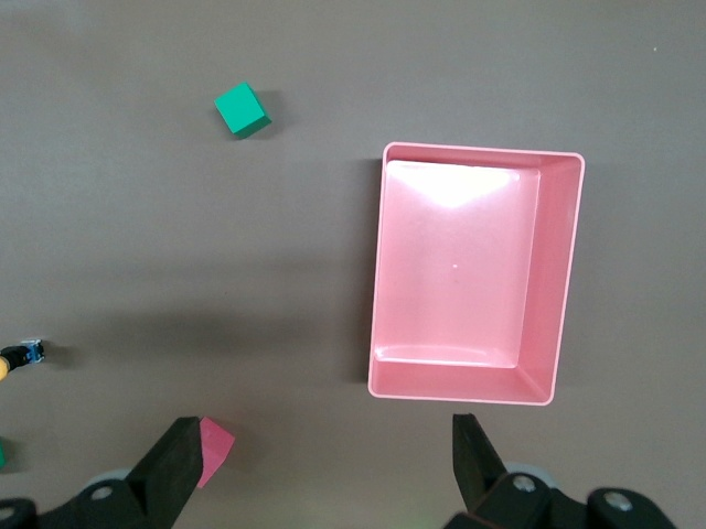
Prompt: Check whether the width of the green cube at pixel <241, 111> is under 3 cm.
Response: no

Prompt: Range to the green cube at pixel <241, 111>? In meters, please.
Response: The camera is 0.544 m from the green cube at pixel <241, 111>.

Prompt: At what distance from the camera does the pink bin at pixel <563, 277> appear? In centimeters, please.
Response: Roughly 54.1 cm.

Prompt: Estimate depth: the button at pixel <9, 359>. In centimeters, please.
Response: Approximately 58.5 cm.

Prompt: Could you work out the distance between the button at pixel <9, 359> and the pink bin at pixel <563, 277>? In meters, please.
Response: Just about 0.753 m.

